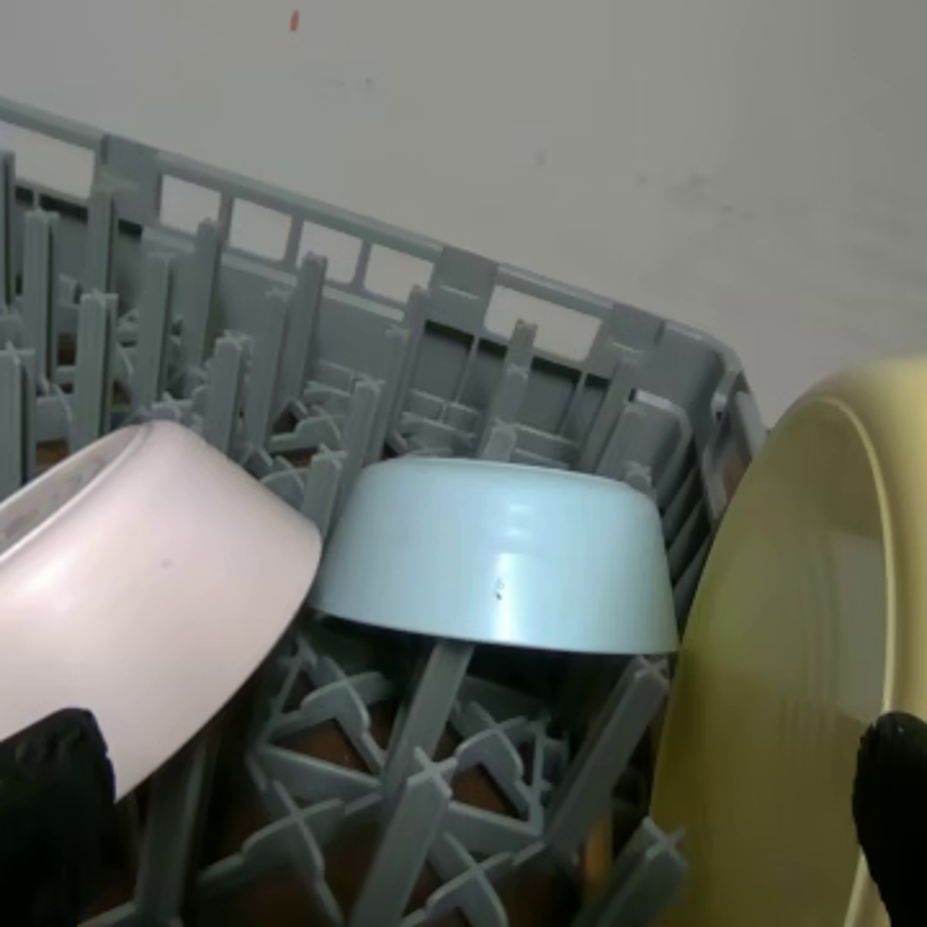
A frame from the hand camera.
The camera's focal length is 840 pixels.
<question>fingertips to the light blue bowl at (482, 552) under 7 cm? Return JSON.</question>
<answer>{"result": false}</answer>
